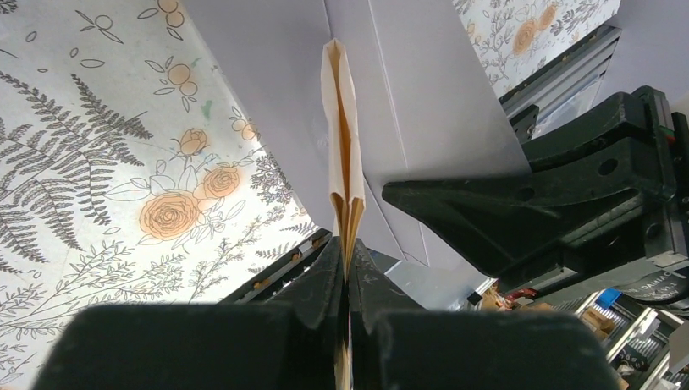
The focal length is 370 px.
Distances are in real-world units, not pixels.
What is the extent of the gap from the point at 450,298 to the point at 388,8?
0.727m

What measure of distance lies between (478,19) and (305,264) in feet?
0.976

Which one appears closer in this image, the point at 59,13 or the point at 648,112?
the point at 648,112

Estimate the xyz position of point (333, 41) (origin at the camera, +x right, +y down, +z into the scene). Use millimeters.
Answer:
(-4, -60, 143)

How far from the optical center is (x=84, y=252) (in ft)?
0.760

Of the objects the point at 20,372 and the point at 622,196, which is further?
the point at 20,372

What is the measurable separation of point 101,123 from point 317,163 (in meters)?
0.121

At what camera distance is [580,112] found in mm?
637

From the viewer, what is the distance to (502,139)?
158mm

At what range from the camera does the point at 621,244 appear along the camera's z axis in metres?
0.144

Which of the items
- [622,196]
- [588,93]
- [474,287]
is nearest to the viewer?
[622,196]

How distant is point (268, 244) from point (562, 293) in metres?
0.238

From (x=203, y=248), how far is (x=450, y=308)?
665 millimetres

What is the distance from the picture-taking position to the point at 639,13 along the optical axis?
534 mm

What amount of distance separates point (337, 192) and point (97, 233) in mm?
194

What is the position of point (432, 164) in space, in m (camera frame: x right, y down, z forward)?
(0.045, -0.015, 0.184)

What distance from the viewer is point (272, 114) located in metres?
0.214

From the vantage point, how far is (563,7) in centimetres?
42.3

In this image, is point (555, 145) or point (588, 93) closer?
point (555, 145)

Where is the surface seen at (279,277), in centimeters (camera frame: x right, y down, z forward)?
(-6.6, 8.5, 37.1)

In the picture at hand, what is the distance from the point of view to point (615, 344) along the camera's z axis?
10.850 feet

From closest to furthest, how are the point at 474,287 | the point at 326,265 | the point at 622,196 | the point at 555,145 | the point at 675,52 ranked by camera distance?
the point at 326,265, the point at 622,196, the point at 555,145, the point at 675,52, the point at 474,287

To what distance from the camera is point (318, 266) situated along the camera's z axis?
106 millimetres
